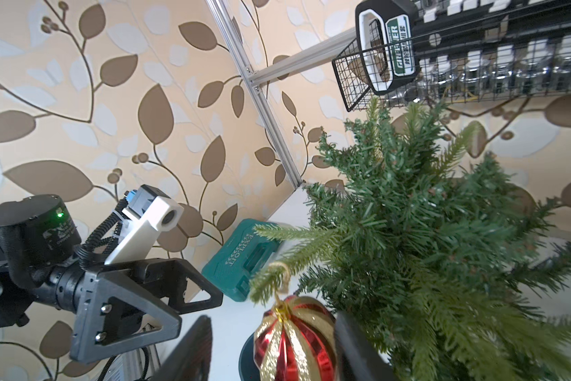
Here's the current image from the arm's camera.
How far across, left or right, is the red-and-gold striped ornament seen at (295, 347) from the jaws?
Right: 1.7 centimeters.
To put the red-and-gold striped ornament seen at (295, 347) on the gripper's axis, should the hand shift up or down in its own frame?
Down.
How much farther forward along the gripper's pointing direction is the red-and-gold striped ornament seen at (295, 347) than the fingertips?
2.3 centimeters.
